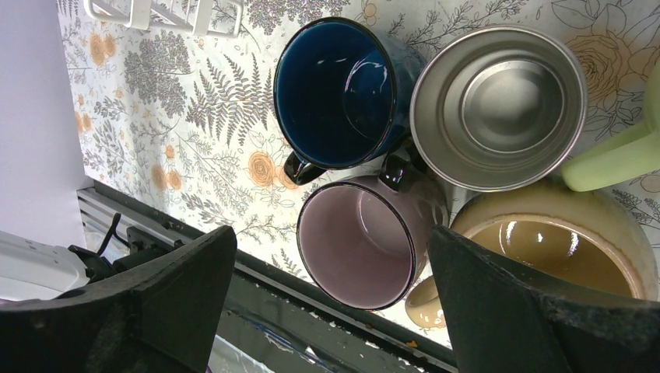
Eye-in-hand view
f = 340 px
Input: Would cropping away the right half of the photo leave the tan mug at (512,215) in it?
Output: no
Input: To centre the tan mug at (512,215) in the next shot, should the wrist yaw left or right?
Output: right
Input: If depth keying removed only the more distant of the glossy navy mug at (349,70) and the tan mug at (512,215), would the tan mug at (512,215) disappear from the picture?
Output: no
